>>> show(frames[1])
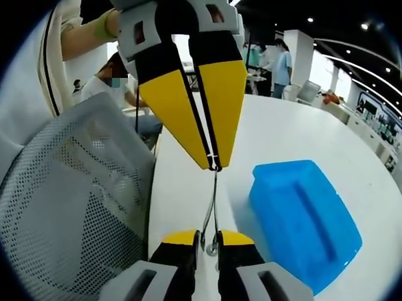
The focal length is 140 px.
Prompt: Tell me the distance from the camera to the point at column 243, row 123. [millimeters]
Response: 382 mm

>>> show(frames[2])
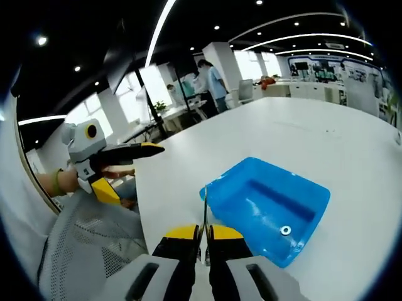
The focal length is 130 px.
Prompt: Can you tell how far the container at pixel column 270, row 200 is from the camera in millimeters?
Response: 197 mm

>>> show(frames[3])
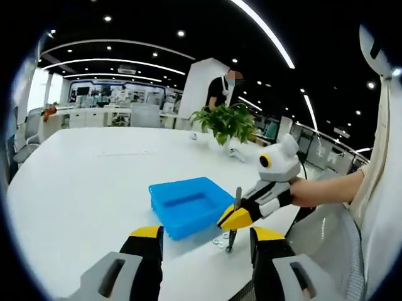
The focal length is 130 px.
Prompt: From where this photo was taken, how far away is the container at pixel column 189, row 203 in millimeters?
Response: 316 mm

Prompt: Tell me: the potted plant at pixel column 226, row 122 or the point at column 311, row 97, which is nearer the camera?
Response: the potted plant at pixel column 226, row 122

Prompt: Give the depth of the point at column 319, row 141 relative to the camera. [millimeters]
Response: 3843 mm

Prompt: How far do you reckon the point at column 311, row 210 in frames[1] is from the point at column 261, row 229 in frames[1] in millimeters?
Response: 94 mm

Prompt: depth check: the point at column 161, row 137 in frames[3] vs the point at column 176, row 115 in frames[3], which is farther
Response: the point at column 176, row 115 in frames[3]

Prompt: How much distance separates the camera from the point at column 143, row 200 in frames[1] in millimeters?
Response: 195 mm

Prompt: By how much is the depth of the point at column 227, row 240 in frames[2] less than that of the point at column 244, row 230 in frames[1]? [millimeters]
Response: 72 mm

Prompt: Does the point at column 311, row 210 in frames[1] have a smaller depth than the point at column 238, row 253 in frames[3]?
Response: yes

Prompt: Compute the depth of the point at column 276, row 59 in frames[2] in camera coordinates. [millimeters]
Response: 4151 mm

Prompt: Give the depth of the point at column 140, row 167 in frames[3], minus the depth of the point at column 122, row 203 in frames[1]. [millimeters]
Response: 253 mm

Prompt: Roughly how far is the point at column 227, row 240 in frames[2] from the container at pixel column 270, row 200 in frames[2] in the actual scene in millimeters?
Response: 159 mm

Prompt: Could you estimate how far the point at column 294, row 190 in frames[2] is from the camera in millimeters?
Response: 165 mm

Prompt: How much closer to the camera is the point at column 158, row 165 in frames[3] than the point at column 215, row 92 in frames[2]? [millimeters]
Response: 1602 mm

